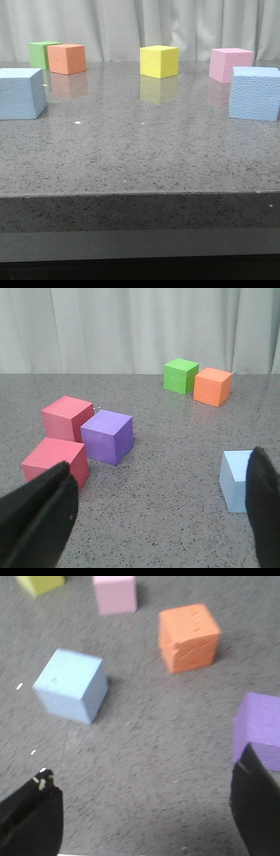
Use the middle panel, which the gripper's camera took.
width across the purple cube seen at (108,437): 3.7in
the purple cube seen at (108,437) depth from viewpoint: 17.5in
